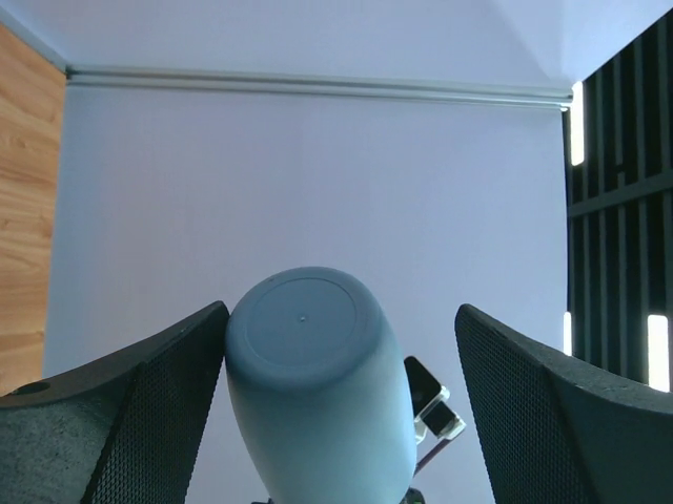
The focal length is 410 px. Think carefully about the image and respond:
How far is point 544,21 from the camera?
1.915 feet

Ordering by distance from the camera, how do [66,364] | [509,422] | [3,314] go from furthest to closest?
1. [66,364]
2. [3,314]
3. [509,422]

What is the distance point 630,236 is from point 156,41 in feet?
7.469

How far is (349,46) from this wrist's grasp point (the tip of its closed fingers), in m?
0.627

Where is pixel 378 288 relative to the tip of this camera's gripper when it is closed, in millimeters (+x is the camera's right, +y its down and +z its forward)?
(65, 41, 617)

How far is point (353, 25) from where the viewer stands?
1.999ft

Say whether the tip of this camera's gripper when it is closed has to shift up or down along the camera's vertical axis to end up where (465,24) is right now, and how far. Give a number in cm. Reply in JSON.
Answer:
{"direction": "up", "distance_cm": 36.0}

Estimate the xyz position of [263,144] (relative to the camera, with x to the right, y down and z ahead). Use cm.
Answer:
(-15.2, -21.0, 77.6)

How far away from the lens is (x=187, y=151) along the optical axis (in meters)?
0.769

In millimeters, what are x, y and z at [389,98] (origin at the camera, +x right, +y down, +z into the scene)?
(89, -303, 788)

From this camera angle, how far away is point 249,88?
2.536ft

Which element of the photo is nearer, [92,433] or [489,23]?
[92,433]

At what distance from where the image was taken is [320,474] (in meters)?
0.127

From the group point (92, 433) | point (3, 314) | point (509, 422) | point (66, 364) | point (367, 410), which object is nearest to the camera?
point (92, 433)

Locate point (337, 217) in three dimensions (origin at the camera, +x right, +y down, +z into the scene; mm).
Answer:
(-12, -70, 773)

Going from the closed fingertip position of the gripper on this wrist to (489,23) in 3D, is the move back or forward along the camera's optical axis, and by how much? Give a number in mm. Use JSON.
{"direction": "forward", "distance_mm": 445}

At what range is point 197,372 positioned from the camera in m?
0.118

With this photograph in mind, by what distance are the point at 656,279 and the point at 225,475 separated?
2.062m

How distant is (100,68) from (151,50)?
132 mm

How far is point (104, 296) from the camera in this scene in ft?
2.432

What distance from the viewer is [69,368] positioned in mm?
729

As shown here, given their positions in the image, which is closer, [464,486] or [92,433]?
[92,433]

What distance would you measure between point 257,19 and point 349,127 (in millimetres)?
252

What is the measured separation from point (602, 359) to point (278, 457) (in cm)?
257.9

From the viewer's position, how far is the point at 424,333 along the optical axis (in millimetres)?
761

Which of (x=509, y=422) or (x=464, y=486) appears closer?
(x=509, y=422)

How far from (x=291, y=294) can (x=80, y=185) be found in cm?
78.8
